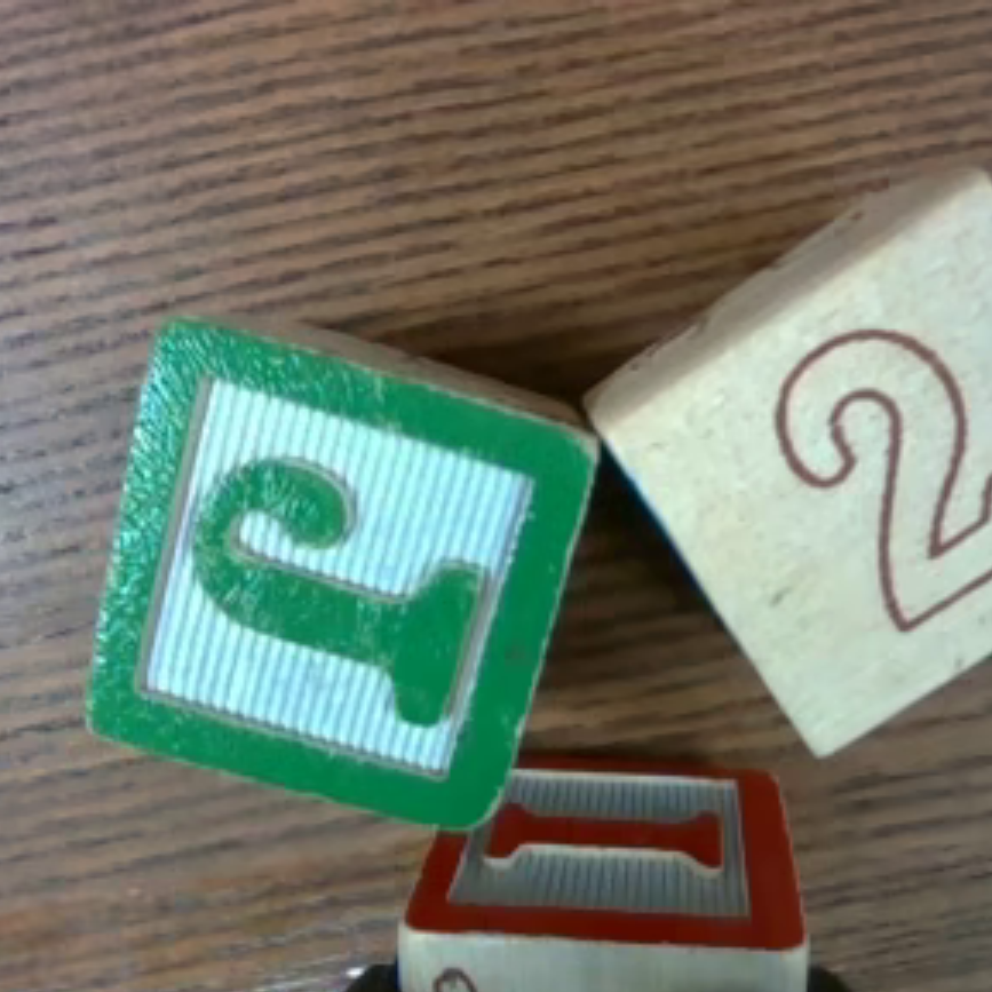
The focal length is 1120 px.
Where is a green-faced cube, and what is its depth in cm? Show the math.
Location: (358, 485)
Opposite edges: (122, 512), (551, 624)
Size in the image = sqrt((551 - 122)^2 + (624 - 512)^2) = 443 px
True size ≈ 2.9 cm
Depth = focal length * true size / size in the image = 1120 * 2.9 / 443 = 7.3 cm
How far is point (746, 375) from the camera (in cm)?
7.3
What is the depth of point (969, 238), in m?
0.07
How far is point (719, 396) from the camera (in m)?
0.07
